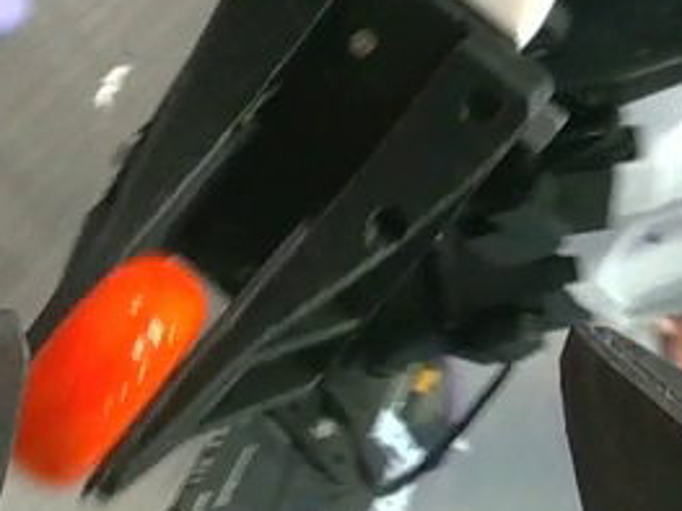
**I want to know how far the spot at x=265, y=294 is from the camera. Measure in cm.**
21.3 cm

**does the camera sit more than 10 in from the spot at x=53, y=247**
Yes

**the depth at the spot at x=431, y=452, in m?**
0.609 m

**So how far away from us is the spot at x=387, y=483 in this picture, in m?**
0.569 m

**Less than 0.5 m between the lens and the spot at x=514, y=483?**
No

